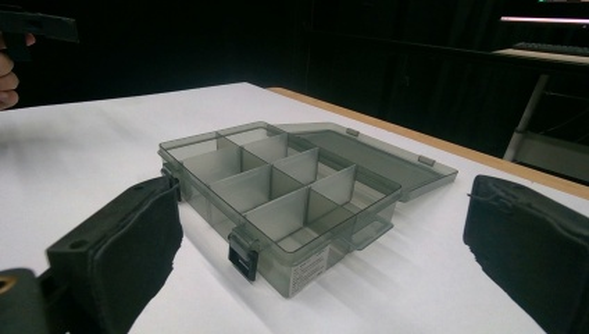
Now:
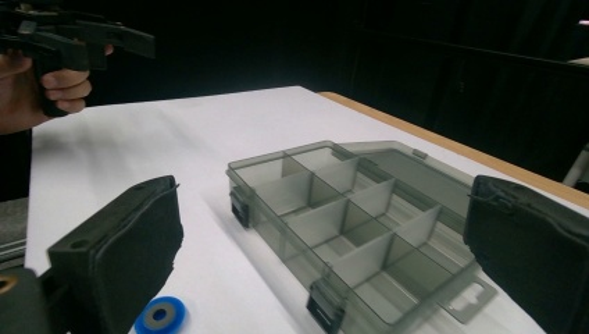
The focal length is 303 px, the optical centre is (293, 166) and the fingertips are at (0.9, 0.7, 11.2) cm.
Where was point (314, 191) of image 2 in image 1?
[245, 165]
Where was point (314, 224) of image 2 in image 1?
[240, 190]
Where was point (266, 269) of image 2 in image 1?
[195, 234]
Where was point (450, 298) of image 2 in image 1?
[352, 234]
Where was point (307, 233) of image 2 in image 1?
[234, 198]
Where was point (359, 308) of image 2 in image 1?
[272, 250]
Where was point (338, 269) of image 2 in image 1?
[253, 219]
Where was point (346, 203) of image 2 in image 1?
[270, 170]
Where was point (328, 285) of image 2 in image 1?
[242, 232]
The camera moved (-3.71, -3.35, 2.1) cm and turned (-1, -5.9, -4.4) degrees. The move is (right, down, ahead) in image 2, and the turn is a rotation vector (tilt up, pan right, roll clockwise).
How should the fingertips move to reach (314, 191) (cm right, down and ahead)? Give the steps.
Same point in image 1: (245, 165)
Lens distortion: small
With the camera's turn undone = (245, 165) rotated by (1, 5.9, 4.4) degrees = (277, 157)
Parallax in x = 277 - 314 = -37 px
Pixels from centre = 277 - 293 = -16 px
Depth = (focal length × move right - pixels from centre × move ahead) / parallax = (303 × (-3.71) - (-16) × 2.1) / (-37) = (-1124.13 - (-33.6)) / (-37) = -1090.53 / (-37) = 29.5 cm
Right of the camera = (x - centre x) × depth / focal length = (314 - 293) × 29.5 / 303 = 2.0 cm
Down from the camera = (y - centre y) × depth / focal length = (191 - 166) × 29.5 / 303 = 2.4 cm
From the fingertips = (right, down, depth) - fingertips = (2.0, 2.4, 29.5) - (0.9, 0.7, 11.2) = (1.1, 1.7, 18.3) cm
Would closing now pinch that exact spot? no
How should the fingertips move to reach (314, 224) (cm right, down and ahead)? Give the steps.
Same point in image 1: (240, 190)
Lens distortion: small
With the camera's turn undone = (240, 190) rotated by (1, 5.9, 4.4) degrees = (270, 182)
Parallax in x = 270 - 314 = -44 px
Pixels from centre = 270 - 293 = -23 px
Depth = (focal length × move right - pixels from centre × move ahead) / parallax = (303 × (-3.71) - (-23) × 2.1) / (-44) = (-1124.13 - (-48.3)) / (-44) = -1075.83 / (-44) = 24.5 cm
Right of the camera = (x - centre x) × depth / focal length = (314 - 293) × 24.5 / 303 = 1.7 cm
Down from the camera = (y - centre y) × depth / focal length = (224 - 166) × 24.5 / 303 = 4.7 cm
From the fingertips = (right, down, depth) - fingertips = (1.7, 4.7, 24.5) - (0.9, 0.7, 11.2) = (0.8, 4.0, 13.3) cm
Would closing now pinch that exact spot? no
